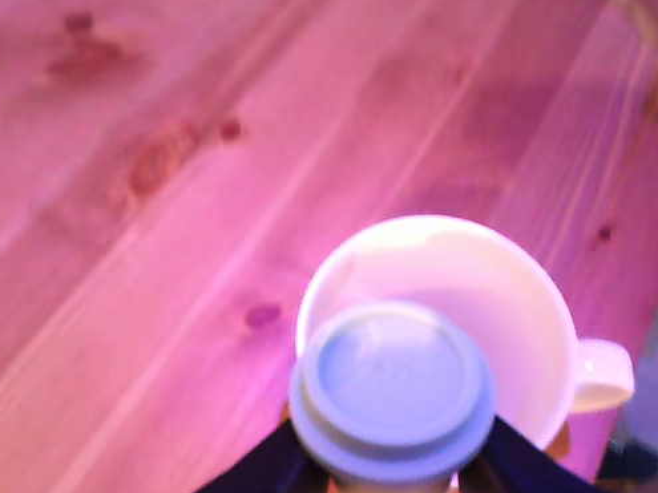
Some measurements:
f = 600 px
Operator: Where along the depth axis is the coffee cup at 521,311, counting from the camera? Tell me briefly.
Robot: About 18.7 centimetres.
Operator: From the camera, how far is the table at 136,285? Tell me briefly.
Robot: Its depth is about 26.4 centimetres.
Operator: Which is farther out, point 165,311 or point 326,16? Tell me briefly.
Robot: Point 326,16 is deeper.
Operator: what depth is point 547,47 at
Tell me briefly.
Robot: Depth: 34.1 centimetres.
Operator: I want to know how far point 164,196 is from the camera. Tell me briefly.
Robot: 28.6 centimetres, roughly.
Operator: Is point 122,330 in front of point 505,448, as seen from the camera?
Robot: Nope.
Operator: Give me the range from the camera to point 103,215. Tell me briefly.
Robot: Approximately 28.0 centimetres.
